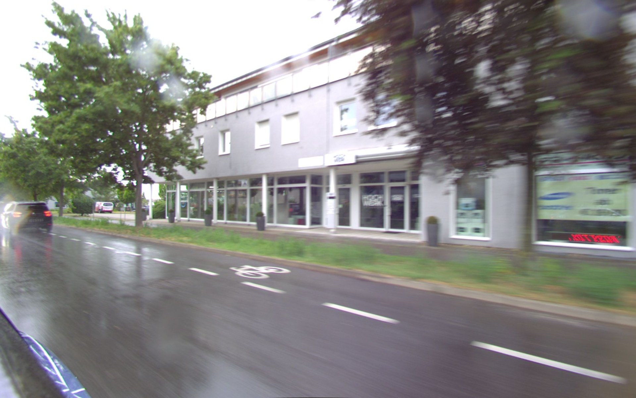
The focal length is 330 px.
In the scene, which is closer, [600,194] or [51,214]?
[600,194]

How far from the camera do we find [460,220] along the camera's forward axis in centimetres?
1170

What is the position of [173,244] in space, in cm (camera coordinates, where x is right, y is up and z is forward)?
(-491, -161, 1163)

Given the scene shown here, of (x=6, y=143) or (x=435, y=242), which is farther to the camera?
(x=6, y=143)

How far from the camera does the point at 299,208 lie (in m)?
26.5

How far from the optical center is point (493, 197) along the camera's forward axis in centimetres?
1299

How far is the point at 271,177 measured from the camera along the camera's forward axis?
1968 cm

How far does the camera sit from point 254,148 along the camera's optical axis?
750 inches

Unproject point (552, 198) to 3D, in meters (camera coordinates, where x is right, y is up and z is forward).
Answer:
(7.21, -0.02, 9.94)

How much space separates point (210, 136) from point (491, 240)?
58.6 feet

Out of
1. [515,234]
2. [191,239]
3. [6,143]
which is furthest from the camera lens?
[6,143]

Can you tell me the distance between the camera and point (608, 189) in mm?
9135

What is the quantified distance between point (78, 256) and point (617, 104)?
12804mm

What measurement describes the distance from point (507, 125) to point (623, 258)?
670 centimetres

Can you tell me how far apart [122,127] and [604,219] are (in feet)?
58.1

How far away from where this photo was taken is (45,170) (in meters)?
24.3

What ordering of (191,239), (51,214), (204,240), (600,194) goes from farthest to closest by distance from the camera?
(51,214), (191,239), (204,240), (600,194)

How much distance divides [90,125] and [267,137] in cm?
833

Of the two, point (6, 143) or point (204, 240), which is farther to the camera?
point (6, 143)

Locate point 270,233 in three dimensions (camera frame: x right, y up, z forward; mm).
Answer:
(-2236, -1826, 17177)

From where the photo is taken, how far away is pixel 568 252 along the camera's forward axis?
9509 mm

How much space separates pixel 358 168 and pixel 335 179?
121 inches

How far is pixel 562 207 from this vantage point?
32.1 feet
